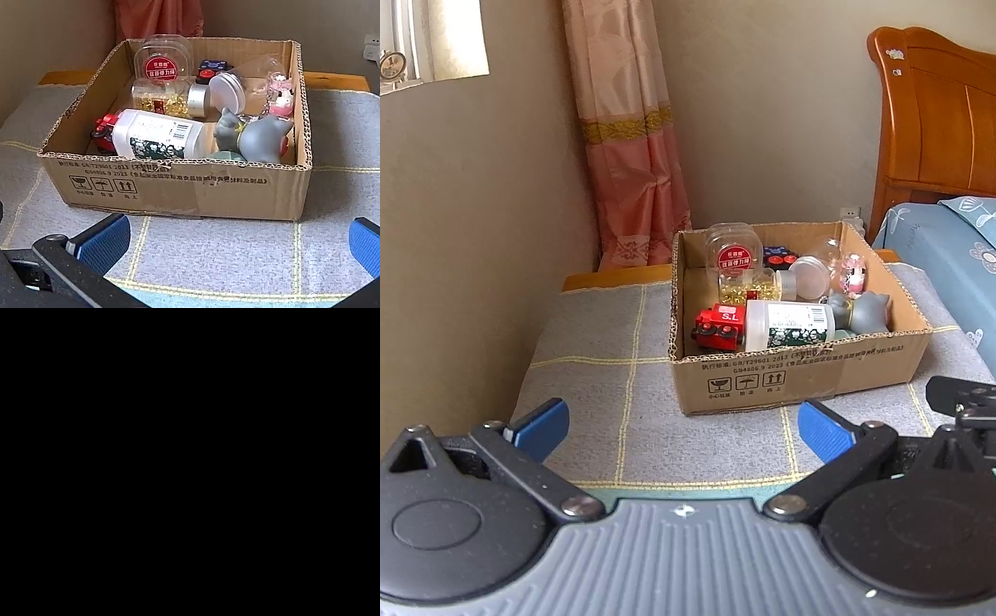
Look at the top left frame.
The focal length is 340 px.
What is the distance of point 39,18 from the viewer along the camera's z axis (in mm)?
621

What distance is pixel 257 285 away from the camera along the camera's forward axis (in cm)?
27.6

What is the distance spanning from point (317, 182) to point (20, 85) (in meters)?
0.56

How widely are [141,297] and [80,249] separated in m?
0.20

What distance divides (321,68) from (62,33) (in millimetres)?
935

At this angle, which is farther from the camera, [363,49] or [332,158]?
[363,49]

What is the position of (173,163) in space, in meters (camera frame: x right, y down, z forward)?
(-0.014, 0.008, 0.280)

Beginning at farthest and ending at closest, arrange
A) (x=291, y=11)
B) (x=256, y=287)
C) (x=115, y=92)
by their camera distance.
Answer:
(x=291, y=11)
(x=115, y=92)
(x=256, y=287)

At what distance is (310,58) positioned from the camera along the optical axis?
1183 millimetres

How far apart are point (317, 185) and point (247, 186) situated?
10.7 centimetres

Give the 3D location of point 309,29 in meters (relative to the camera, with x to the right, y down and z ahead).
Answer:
(0.416, -0.445, 1.108)

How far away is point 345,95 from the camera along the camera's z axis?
453mm

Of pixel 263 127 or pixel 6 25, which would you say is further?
pixel 6 25

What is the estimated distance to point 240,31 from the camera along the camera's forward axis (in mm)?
1171

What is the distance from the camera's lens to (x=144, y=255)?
309 millimetres

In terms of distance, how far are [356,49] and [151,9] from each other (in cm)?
76.4

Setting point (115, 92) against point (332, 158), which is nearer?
point (332, 158)

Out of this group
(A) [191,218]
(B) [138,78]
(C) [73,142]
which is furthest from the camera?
(B) [138,78]

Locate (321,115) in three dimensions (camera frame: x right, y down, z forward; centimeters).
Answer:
(17.3, -5.1, 42.6)

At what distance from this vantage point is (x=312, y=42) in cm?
114.0

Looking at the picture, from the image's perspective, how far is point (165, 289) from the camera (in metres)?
0.28

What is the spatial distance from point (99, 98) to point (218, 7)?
0.85 m

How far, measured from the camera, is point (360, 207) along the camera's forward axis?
31.7cm
